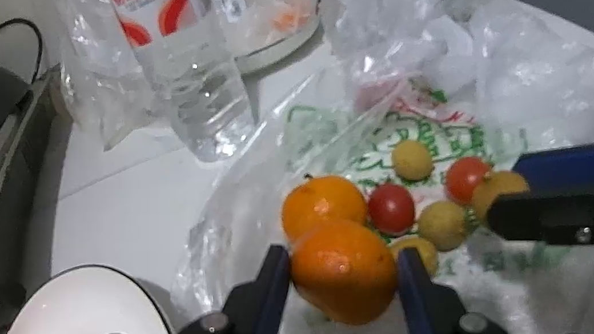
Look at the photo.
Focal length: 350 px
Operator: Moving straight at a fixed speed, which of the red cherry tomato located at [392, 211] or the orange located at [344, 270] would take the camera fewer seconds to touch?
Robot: The orange.
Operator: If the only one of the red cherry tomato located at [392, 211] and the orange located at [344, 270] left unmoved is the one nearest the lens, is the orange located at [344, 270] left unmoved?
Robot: Yes.
